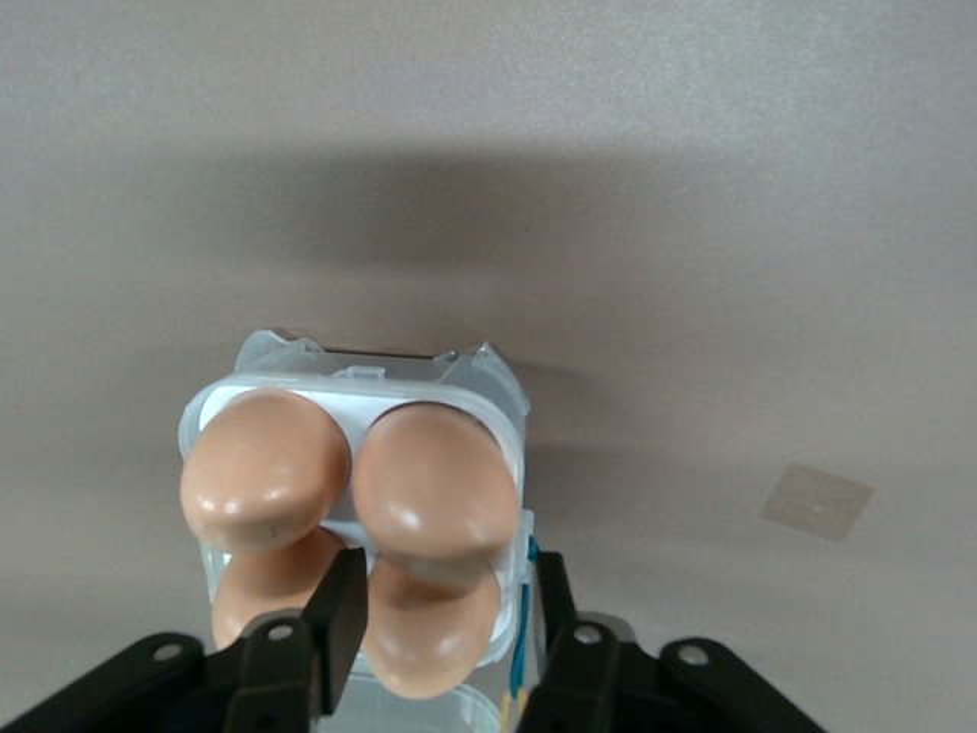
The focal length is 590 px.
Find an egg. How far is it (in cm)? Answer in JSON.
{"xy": [266, 469], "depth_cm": 15.3}
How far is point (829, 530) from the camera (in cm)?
20.1
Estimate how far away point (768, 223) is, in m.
0.17
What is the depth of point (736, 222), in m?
0.17
